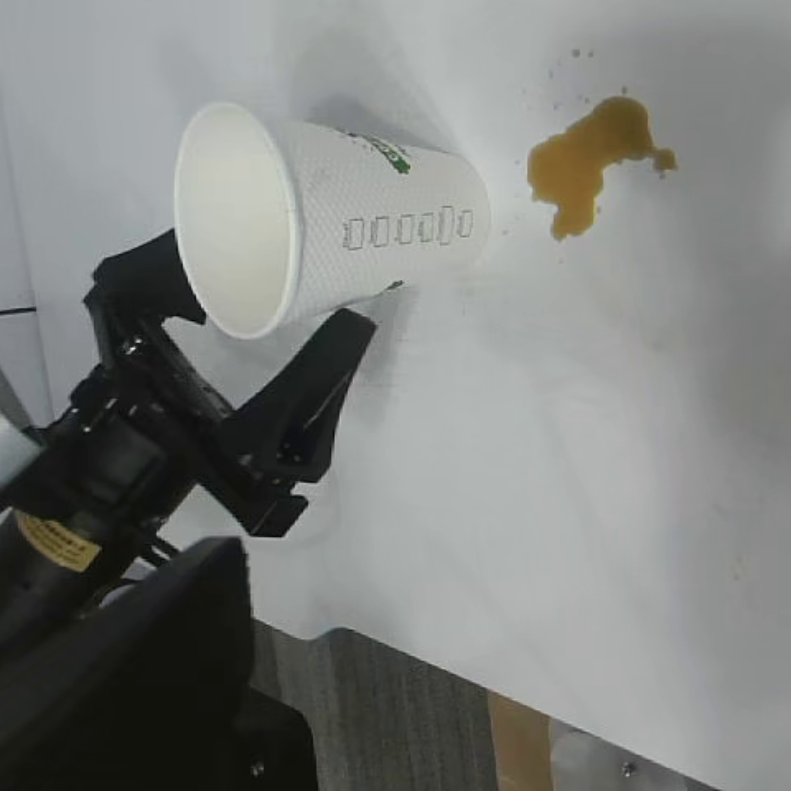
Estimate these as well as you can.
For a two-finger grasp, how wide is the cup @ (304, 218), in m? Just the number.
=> 0.073
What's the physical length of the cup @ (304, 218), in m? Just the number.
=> 0.116
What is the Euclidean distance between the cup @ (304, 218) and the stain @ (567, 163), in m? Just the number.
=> 0.118
